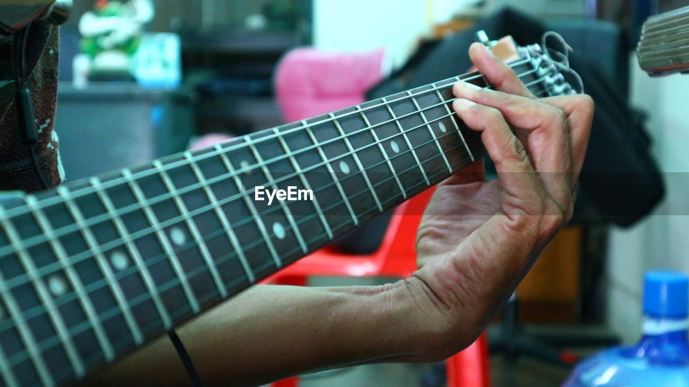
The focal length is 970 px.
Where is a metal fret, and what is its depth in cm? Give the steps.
Location: (73, 278)
Opposite edges: (30, 195), (113, 358)
Span in the image = sqrt((113 - 30)**2 + (358 - 195)**2) = 183 px
True span ~ 6.1 cm
Distance from the camera = focal length * true span / span in the image = 970 * 6.1 / 183 = 32.3 cm
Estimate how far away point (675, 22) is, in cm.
40.0
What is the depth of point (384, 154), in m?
0.402
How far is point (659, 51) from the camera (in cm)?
41.3
